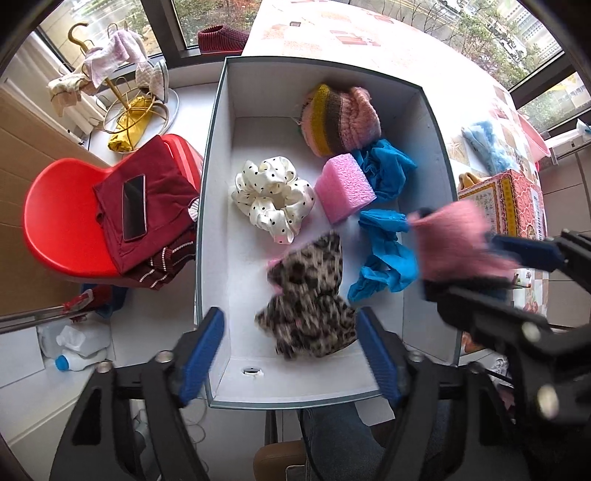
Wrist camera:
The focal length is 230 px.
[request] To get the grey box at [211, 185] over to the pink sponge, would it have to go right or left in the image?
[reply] right
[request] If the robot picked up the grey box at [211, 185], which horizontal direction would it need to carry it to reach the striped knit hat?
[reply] right
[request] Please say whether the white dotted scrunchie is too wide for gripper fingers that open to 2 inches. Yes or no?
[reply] yes
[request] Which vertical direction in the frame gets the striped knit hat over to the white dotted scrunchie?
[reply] down
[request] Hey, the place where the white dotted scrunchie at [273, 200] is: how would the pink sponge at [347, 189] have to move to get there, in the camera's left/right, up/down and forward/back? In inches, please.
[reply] 2.4 inches to the left, 0.1 inches down, 1.2 inches forward
